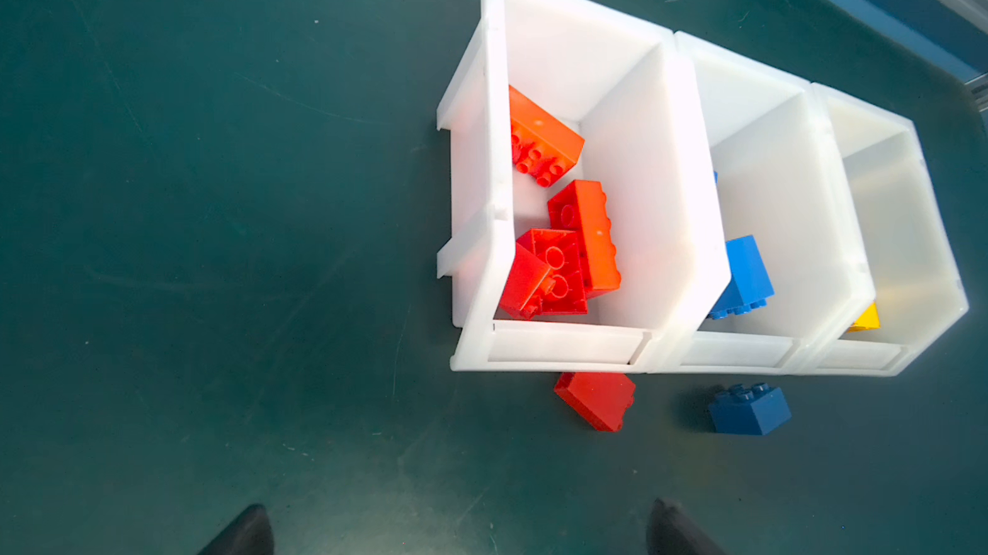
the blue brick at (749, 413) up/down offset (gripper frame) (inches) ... 4.1 down
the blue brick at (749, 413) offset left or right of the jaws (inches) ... 7.2 to the right
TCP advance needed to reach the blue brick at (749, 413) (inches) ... 5.2
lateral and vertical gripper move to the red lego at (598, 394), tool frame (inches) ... 3.2 to the right / 3.2 down
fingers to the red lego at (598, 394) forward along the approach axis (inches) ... 4.8
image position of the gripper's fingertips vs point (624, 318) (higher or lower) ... lower
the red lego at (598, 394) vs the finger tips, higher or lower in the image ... higher
